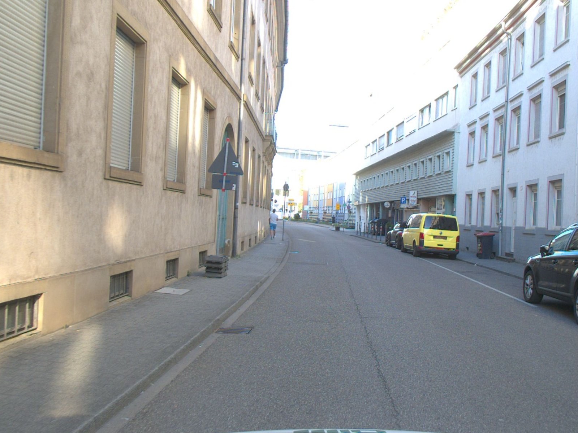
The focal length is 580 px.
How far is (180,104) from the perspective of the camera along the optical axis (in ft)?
40.8

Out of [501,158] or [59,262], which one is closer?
[59,262]

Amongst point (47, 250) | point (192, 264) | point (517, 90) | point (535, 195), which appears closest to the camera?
point (47, 250)

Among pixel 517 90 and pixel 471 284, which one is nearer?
pixel 471 284

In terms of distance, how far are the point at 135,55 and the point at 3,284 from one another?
193 inches

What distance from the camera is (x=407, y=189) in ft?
143

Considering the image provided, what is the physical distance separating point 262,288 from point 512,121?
16247 millimetres

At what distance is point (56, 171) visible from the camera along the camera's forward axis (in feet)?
21.9

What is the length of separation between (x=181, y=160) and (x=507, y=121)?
673 inches

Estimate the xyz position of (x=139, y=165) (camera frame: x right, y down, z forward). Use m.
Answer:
(-2.42, -0.79, 9.59)

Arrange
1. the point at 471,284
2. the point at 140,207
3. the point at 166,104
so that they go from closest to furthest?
the point at 140,207 < the point at 166,104 < the point at 471,284

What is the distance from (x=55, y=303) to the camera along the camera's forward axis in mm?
6755

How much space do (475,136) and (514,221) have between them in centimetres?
801

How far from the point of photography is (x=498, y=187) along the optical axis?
84.0 ft

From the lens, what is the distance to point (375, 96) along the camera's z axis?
5993 cm

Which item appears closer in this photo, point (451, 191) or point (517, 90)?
point (517, 90)

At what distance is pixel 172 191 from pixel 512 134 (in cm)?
1742

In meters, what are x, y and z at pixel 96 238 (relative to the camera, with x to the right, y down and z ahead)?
(-2.57, 0.28, 7.88)

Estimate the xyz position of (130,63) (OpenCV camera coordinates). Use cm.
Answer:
(-252, -233, 938)

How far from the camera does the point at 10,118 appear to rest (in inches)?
238

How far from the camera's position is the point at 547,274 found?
1151 centimetres

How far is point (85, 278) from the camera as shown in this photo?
7.51m

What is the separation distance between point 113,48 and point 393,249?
2256cm
